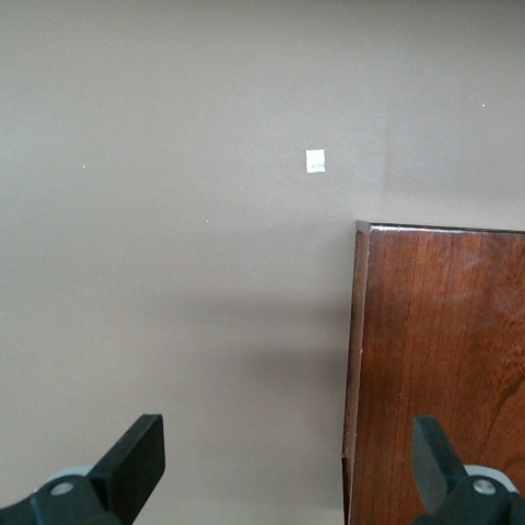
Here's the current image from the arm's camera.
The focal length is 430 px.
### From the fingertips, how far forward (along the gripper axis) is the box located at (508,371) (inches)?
Close to 8.1 inches.

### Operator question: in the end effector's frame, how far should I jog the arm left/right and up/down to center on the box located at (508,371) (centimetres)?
Go 18.1 centimetres to the right and 4.8 centimetres down.

